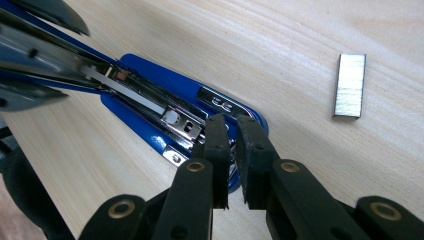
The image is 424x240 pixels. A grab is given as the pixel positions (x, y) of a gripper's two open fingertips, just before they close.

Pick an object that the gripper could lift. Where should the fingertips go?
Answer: [[313, 85], [385, 90]]

